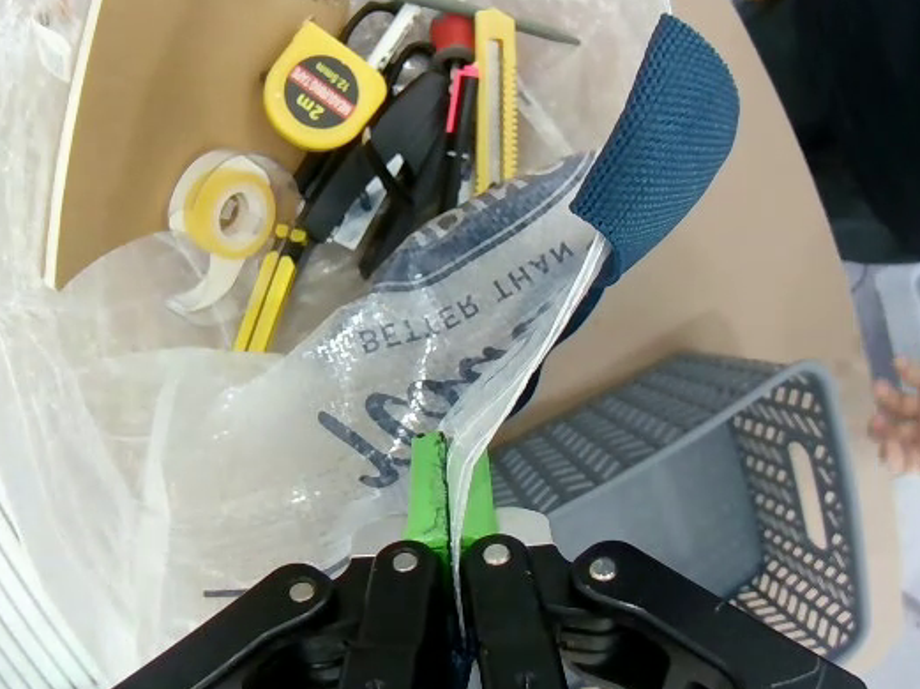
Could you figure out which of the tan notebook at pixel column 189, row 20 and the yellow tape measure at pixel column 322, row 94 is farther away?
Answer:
The yellow tape measure.
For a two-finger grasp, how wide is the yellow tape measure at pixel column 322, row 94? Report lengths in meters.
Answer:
0.057 m.
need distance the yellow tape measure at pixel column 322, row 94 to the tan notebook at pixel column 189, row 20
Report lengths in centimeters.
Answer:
9.6 cm.
